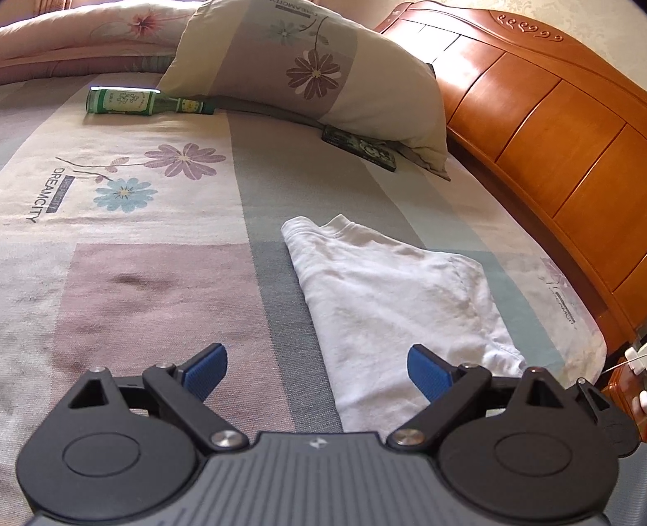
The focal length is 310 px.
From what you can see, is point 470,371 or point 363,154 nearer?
point 470,371

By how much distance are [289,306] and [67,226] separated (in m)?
0.234

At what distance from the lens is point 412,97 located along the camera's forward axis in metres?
0.604

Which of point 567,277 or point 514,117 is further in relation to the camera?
point 514,117

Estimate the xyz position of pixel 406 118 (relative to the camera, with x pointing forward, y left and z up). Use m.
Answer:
(0.614, -0.184, 0.321)

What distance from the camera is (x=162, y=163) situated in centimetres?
34.4

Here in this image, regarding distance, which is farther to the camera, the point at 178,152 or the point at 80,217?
the point at 178,152

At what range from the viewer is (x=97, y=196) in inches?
10.43

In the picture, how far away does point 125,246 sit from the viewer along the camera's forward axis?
0.777ft

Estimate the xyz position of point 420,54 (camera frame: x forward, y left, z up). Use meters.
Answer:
(1.083, -0.430, 0.919)

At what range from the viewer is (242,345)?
21.7 cm

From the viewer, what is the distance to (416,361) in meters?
0.132

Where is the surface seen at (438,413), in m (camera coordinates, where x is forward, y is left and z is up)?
(0.069, -0.030, -0.038)

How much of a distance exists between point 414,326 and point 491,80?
3.305 ft

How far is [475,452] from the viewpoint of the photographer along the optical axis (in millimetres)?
51

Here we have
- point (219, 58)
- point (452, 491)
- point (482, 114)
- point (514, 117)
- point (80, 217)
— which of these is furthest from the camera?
point (482, 114)

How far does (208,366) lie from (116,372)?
103 mm

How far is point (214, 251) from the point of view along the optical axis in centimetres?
27.3

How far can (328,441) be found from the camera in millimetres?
60

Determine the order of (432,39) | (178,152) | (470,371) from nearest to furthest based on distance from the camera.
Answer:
1. (470,371)
2. (178,152)
3. (432,39)

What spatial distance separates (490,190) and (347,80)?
0.559 meters

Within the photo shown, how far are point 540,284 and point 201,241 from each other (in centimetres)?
57.4
